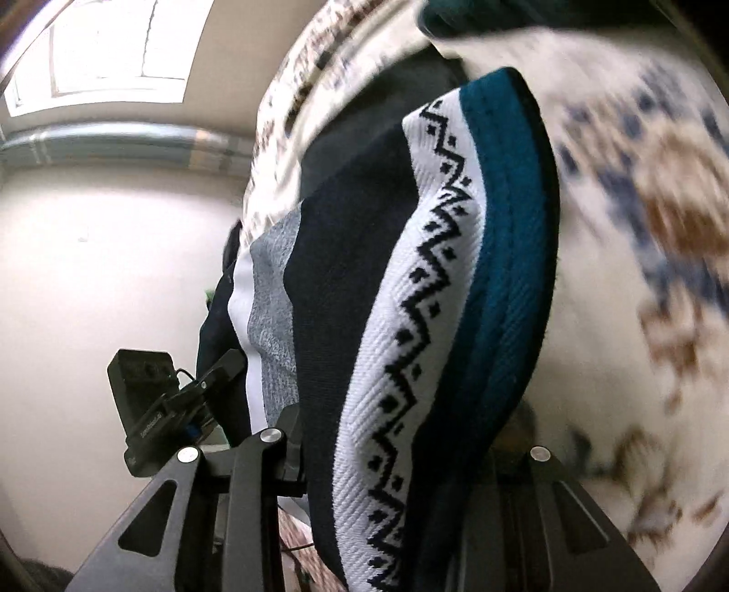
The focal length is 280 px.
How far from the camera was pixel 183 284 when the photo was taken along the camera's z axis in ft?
5.987

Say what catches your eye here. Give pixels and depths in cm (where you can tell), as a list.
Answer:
- blanket [638, 273]
- bright window [105, 50]
- sweater [410, 296]: 5.5 cm
- pale wall [91, 273]

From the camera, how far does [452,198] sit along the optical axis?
5.7 centimetres

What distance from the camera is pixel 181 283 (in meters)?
1.813

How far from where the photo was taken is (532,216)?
0.156 feet

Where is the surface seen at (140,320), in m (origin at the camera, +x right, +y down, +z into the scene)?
(-1.659, 0.099, 1.596)

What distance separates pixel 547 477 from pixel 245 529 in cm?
8.0

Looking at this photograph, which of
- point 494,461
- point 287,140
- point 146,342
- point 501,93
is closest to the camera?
point 501,93

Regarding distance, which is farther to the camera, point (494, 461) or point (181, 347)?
point (181, 347)

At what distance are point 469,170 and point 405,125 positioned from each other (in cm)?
2.2

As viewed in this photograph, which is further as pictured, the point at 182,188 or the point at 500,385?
the point at 182,188

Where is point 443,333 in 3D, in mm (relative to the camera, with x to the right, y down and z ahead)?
(16, 5, 56)

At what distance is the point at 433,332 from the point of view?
0.182ft

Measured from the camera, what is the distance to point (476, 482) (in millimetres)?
60

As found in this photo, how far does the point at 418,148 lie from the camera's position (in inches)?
2.43

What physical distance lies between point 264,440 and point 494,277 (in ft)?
0.263

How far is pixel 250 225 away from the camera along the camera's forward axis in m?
0.932

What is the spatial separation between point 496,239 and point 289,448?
83 mm
